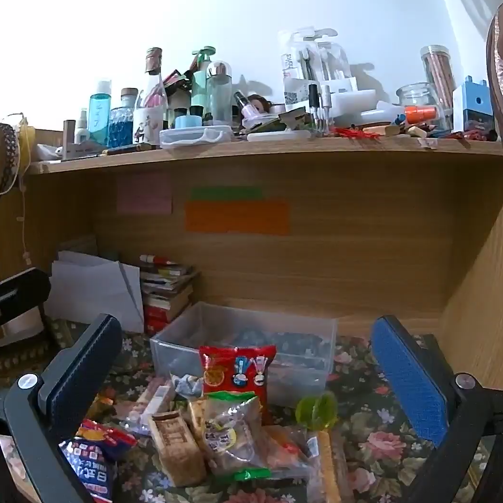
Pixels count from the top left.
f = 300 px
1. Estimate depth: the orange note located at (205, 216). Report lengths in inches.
About 22.1 in from the camera.
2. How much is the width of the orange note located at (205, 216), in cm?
5.9 cm, roughly.
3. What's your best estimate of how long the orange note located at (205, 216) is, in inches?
Roughly 7.9 in.
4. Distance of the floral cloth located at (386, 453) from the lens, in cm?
Roughly 23.2 cm from the viewpoint.
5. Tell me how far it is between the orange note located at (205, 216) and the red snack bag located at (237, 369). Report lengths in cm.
Around 31.9 cm, point to point.
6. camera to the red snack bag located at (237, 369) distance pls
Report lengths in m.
0.316 m or so.
